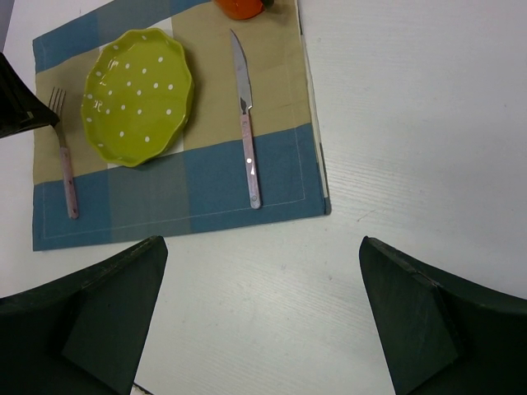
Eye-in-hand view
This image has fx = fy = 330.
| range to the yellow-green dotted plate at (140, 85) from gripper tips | 39.4 centimeters. |
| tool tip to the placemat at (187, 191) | 28.9 centimeters. |
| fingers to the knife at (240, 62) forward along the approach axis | 31.0 centimeters. |
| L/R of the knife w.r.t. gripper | Left. |
